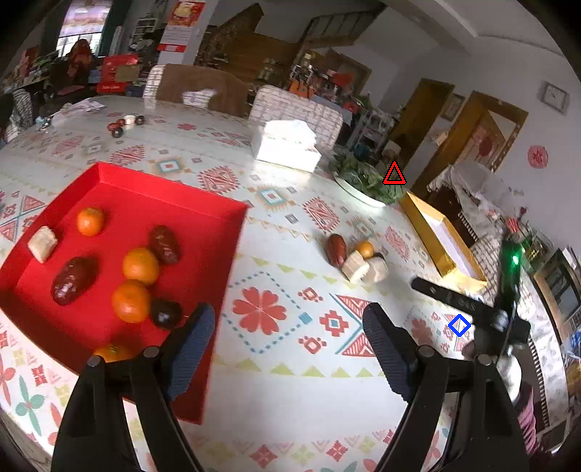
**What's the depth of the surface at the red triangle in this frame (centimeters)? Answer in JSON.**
{"result_cm": 312.5}

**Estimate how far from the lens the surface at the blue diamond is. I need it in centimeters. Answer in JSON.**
{"result_cm": 32.4}

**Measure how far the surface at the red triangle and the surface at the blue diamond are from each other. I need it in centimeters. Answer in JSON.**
{"result_cm": 336.1}

